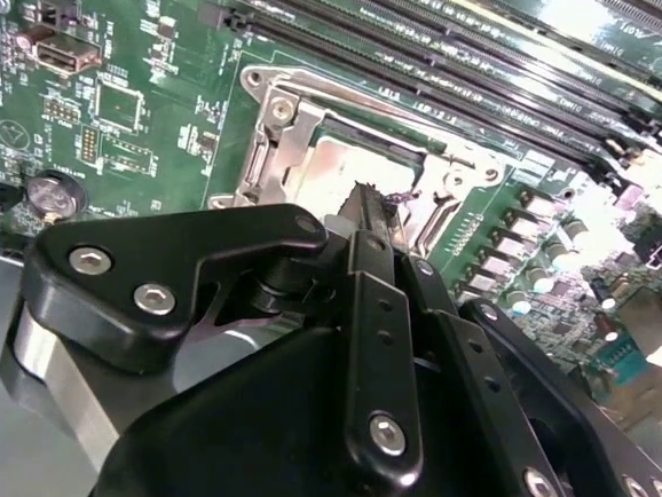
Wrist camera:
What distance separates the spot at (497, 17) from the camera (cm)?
14cm.
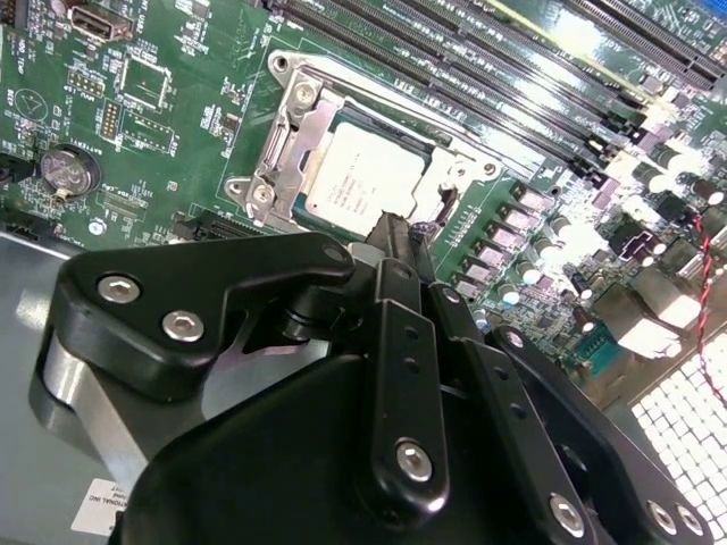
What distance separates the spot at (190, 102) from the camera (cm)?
18cm.
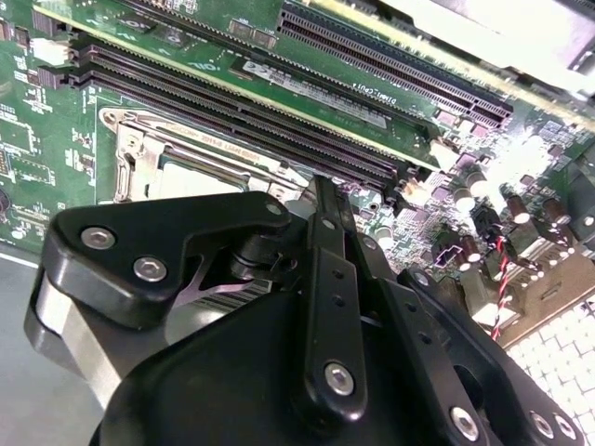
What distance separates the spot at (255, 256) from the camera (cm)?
11cm.
